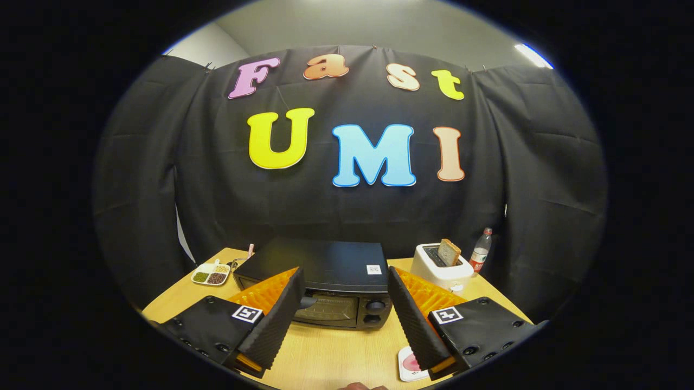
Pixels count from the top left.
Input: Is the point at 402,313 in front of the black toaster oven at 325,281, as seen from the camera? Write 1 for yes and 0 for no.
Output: 1
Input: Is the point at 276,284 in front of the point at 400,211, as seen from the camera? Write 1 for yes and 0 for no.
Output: 1
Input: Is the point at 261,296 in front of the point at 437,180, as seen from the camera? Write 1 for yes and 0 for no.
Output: 1
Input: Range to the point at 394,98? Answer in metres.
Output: 0.723
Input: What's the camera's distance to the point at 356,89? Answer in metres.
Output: 0.707
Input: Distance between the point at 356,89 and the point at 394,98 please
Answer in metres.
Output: 0.195
